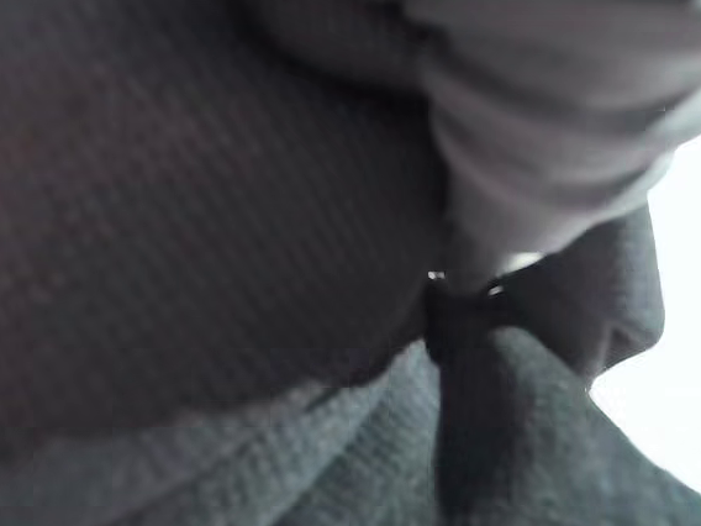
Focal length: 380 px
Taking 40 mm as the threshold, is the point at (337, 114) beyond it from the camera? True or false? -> true
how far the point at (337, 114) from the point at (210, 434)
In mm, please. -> 58 mm
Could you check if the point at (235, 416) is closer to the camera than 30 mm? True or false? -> false
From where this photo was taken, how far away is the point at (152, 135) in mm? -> 59 mm
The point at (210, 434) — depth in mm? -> 63 mm
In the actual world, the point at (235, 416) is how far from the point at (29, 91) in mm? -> 57 mm
